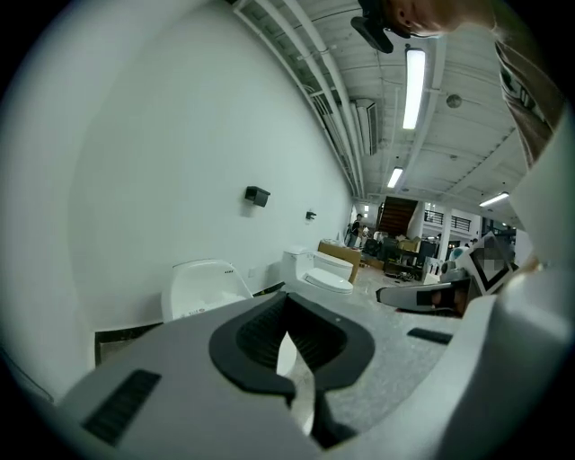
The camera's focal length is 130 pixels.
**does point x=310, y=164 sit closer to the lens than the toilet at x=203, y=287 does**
no

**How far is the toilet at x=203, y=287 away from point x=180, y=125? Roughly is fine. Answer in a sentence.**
The real-world distance between the toilet at x=203, y=287 and point x=180, y=125 is approximately 0.9 m.

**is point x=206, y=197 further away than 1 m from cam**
no

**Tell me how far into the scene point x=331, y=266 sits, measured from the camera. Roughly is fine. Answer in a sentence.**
Relative to the camera, point x=331, y=266 sits at a depth of 1.8 m.

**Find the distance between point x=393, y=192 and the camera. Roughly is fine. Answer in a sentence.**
The range from the camera to point x=393, y=192 is 3.8 m.

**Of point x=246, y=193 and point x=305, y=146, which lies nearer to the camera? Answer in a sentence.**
Depth-wise, of point x=246, y=193 and point x=305, y=146, the nearer is point x=246, y=193.

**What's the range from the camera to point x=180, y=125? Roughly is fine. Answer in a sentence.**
The depth of point x=180, y=125 is 0.5 m.

